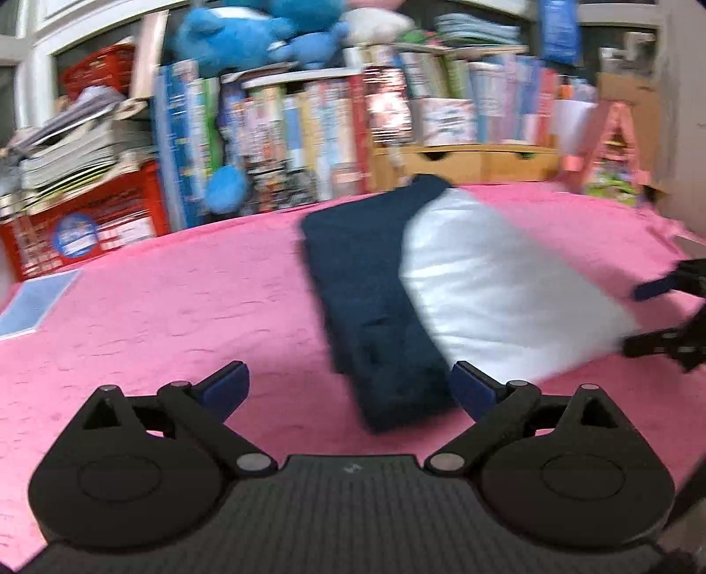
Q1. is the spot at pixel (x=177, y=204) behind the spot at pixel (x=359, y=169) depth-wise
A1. No.

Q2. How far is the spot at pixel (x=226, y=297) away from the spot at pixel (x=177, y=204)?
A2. About 0.273 m.

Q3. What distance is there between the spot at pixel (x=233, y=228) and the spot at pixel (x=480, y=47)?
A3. About 0.640 m.

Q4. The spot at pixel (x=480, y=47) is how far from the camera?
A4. About 0.545 m.

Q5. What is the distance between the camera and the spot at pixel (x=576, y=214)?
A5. About 0.463 m.

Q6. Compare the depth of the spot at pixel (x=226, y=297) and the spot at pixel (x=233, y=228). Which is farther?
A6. The spot at pixel (x=233, y=228).

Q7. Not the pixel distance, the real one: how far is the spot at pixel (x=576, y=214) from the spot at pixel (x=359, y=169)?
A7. About 0.396 m.

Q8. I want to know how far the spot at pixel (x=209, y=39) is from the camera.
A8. About 0.381 m.

